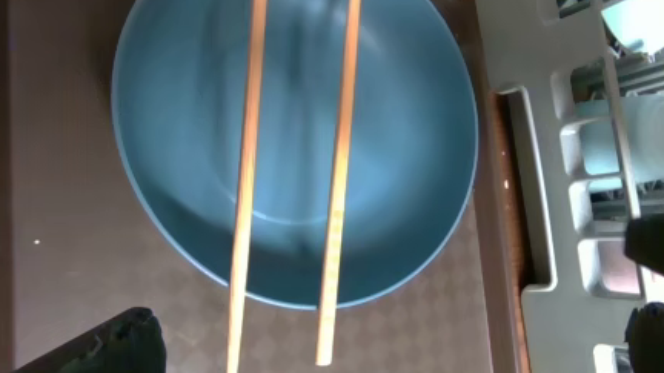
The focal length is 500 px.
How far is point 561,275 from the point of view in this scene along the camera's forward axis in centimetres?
33.9

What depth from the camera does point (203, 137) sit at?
0.909 ft

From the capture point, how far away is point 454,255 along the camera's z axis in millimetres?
346

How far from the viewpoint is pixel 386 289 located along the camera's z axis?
0.261m

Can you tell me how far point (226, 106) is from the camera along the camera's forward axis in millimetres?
285

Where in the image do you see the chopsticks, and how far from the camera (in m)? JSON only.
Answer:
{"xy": [254, 109], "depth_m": 0.233}

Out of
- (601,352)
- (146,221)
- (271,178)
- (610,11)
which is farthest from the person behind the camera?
(610,11)

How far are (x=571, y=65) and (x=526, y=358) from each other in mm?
220

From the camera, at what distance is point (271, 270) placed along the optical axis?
0.873ft

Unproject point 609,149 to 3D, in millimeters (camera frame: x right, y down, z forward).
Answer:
(181, -24, 305)

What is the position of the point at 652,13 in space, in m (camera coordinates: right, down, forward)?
(0.252, -0.136, 0.357)

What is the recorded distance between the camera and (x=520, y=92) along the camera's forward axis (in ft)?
1.158

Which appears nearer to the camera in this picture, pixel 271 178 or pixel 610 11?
pixel 271 178

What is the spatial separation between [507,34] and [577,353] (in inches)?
9.25

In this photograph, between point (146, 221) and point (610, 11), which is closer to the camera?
point (146, 221)

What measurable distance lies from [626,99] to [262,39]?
0.801ft

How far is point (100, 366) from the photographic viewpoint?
0.273 feet

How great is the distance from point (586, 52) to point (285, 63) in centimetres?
19.4
